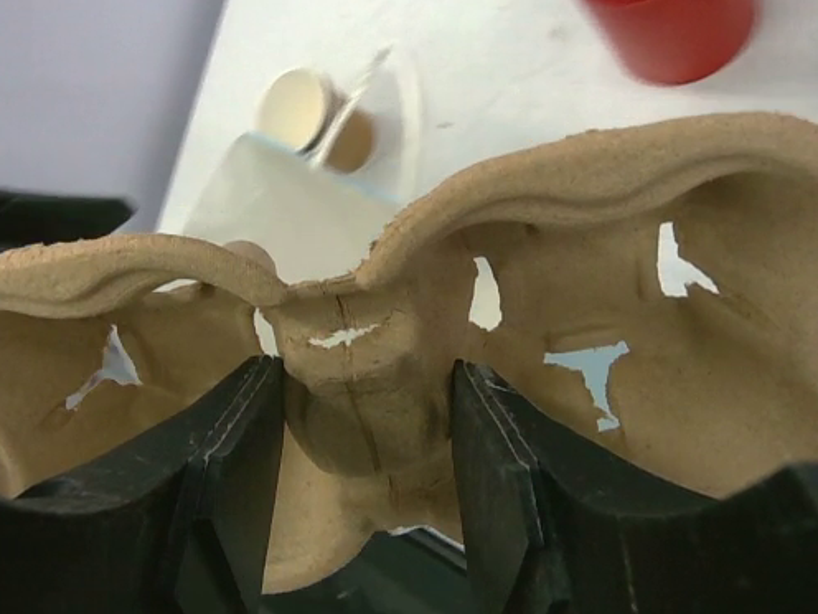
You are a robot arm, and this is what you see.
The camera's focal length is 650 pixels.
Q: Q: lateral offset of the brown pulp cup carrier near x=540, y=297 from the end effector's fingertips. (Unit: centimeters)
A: Best guess: 4.3 cm to the right.
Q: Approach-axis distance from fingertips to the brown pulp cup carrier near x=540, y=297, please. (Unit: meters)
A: The brown pulp cup carrier near x=540, y=297 is 0.008 m ahead.
